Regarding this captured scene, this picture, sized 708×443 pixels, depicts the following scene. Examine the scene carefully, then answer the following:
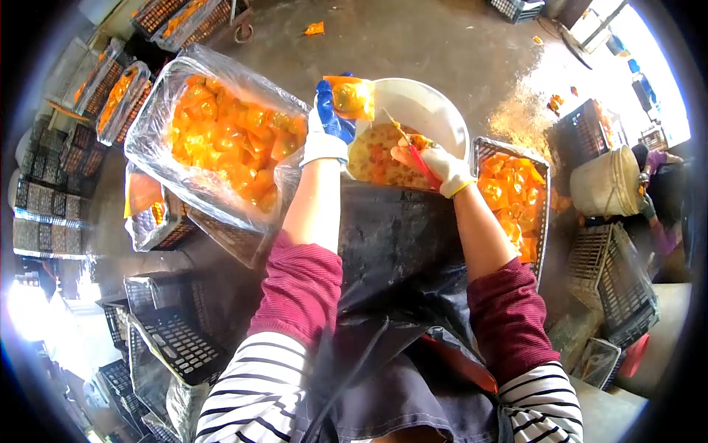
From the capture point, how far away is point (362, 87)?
0.351 m

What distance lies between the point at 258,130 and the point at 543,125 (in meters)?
1.219

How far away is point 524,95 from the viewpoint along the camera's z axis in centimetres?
78.7

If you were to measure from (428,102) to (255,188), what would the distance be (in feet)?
1.611

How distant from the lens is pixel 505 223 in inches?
22.05

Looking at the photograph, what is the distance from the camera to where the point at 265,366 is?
154 millimetres

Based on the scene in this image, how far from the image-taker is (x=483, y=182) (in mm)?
570

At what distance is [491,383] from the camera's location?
0.148 meters

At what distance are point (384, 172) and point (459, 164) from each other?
333mm

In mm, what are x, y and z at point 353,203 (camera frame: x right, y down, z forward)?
(-3, -20, 362)

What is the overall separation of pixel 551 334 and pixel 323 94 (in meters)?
1.214

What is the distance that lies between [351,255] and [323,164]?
0.150m

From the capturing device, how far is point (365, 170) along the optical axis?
2.231ft

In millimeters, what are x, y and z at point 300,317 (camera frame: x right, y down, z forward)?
(-56, 103, 209)

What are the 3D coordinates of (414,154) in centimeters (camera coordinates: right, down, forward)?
(10.0, -10.4, 36.7)

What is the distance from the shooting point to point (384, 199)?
0.359 metres

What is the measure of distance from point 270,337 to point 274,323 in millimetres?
16

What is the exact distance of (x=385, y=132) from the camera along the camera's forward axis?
2.196ft
